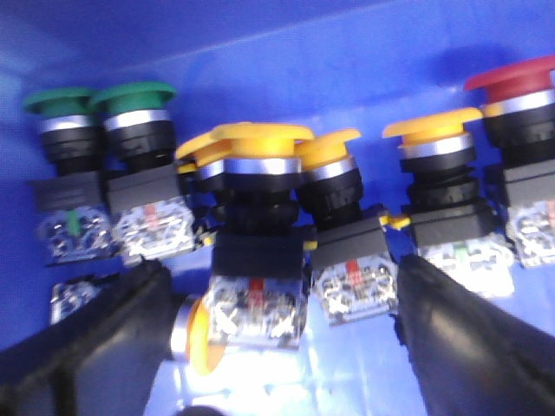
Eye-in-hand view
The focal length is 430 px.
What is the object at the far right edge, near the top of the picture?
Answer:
A red-capped push button
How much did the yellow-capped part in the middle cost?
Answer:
I can't tell its price from the photo.
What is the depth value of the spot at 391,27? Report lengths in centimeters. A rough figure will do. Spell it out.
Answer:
Twenty centimetres.
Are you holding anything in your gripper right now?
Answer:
No, your two dark fingers are spread apart and don't appear to be gripping anything.
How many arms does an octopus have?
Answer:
Eight arms
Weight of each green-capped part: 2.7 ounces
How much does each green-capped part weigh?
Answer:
Each green-capped part weighs 2.7 ounces.
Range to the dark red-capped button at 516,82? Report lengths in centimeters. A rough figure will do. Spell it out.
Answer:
Sixteen centimetres.
